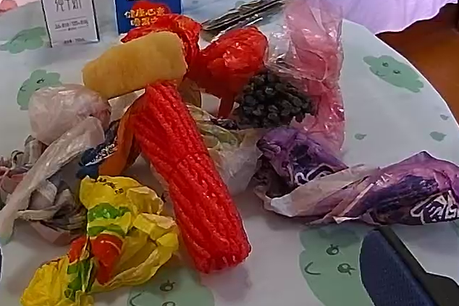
Should someone behind the camera, looking the same way, grab the yellow sponge with their right or left hand to avoid reaching across their body?
A: left
B: right
A
Pushing the yellow sponge from its right side in the image, would it travel toward the middle or the edge of the photo?
A: the middle
B: the edge
B
